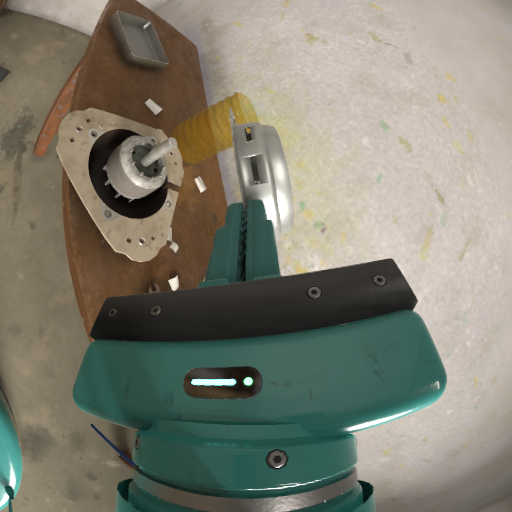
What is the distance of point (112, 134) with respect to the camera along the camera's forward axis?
0.631ft

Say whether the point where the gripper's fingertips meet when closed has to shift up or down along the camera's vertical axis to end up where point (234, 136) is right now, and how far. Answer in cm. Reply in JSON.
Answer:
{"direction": "up", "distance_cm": 5.9}

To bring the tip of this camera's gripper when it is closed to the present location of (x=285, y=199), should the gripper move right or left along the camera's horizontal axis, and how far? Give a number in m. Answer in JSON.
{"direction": "right", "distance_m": 0.027}

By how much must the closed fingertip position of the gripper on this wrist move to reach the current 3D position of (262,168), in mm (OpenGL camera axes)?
(10, 31, 7)

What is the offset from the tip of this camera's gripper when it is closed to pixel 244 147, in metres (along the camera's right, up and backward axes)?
(-0.003, 0.048, 0.006)

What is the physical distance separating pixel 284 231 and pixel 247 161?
7.0 cm

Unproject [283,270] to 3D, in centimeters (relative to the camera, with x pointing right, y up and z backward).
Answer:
(6.1, -3.2, -48.4)

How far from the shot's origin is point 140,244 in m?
0.210

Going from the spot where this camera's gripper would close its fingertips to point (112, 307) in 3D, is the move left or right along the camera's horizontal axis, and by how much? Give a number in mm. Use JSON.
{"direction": "left", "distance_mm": 49}

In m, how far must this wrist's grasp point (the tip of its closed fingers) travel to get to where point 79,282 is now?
0.182

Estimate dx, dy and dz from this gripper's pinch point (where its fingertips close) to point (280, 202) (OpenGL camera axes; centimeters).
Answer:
(2.4, 1.0, -0.7)

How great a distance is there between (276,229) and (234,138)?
0.077 meters

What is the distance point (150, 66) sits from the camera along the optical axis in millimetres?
271

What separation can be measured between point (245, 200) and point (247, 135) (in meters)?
0.104

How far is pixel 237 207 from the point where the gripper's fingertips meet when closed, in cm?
1.4

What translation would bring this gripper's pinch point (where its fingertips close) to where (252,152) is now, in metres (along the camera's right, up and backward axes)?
(0.003, 0.043, 0.007)

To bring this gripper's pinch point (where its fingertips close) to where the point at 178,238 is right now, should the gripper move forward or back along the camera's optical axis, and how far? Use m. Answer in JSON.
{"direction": "forward", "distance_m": 0.169}

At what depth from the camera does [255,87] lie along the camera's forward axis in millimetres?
447

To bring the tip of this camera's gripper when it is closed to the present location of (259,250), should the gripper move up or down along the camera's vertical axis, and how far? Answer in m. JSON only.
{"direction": "down", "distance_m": 0.027}

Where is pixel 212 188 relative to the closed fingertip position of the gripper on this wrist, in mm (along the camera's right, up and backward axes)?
(-84, 110, -281)
